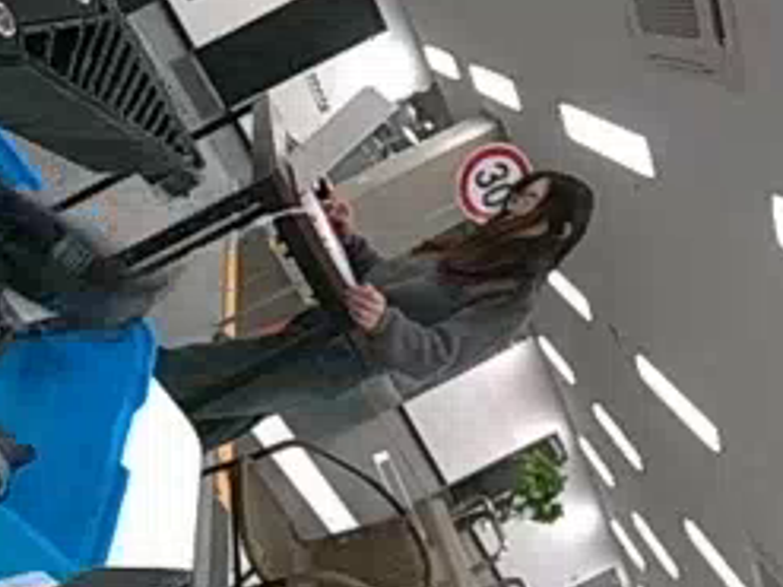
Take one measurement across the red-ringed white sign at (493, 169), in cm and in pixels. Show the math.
Physical size ≈ 45.2 cm
Edge pixels: (464, 209), (512, 146)
Size in pixels = √((512 − 464)² + (209 − 146)²) = 79 px
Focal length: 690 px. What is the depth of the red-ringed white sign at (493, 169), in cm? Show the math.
Depth = focal length × physical size / size in pixels = 690 × 45.2 / 79 = 394.8 cm
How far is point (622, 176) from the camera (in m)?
4.625
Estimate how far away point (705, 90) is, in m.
3.289
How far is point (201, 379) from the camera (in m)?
1.481
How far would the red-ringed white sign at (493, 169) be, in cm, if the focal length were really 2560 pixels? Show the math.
Depth = focal length × physical size / size in pixels = 2560 × 45.2 / 79 = 1464.7 cm
